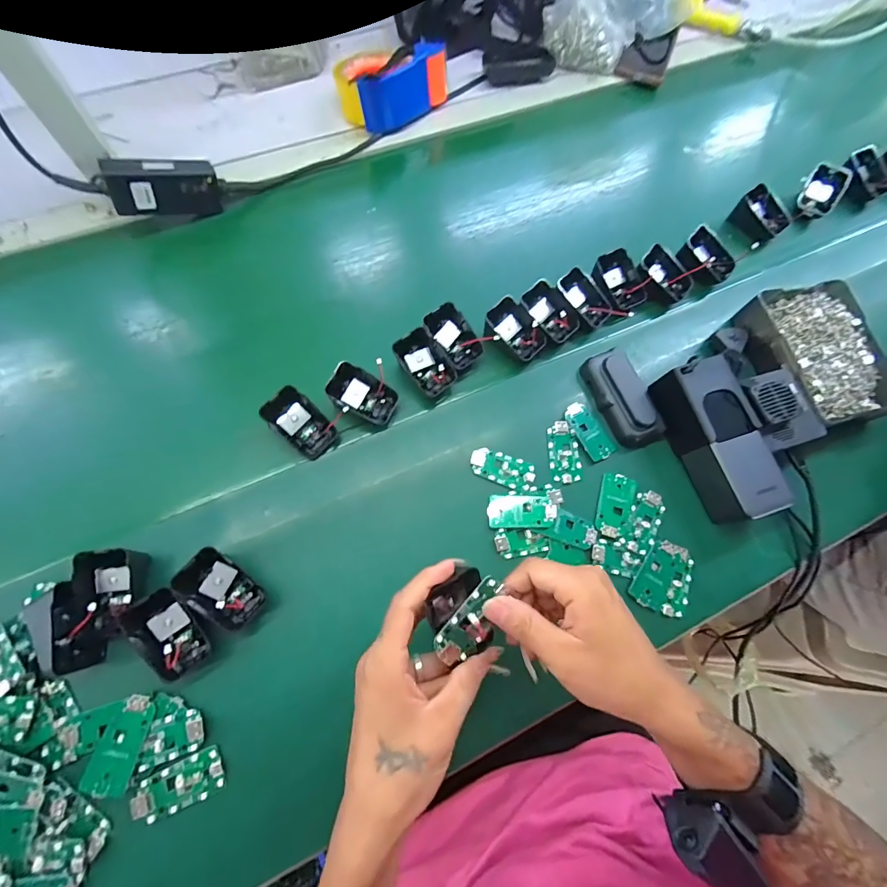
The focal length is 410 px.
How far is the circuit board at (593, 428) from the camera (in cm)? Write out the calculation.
Opposite edges: (569, 405), (607, 459)
Physical size ≈ 6.9 cm
Apparent size = √((607 − 569)² + (459 − 405)²) = 66 px
Depth = focal length × physical size ÷ apparent size = 410 × 6.9 ÷ 66 = 42.9 cm
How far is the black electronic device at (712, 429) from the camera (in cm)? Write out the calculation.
Opposite edges: (684, 364), (753, 520)
Physical size ≈ 16.8 cm
Apparent size = √((753 − 684)² + (520 − 364)²) = 171 px
Depth = focal length × physical size ÷ apparent size = 410 × 16.8 ÷ 171 = 40.3 cm
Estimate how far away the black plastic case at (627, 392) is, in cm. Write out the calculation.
Opposite edges: (599, 354), (647, 445)
Physical size ≈ 10.9 cm
Apparent size = √((647 − 599)² + (445 − 354)²) = 103 px
Depth = focal length × physical size ÷ apparent size = 410 × 10.9 ÷ 103 = 43.4 cm
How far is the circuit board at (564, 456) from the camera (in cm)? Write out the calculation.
Opposite edges: (559, 419), (569, 484)
Physical size ≈ 6.8 cm
Apparent size = √((569 − 559)² + (484 − 419)²) = 66 px
Depth = focal length × physical size ÷ apparent size = 410 × 6.8 ÷ 66 = 42.2 cm
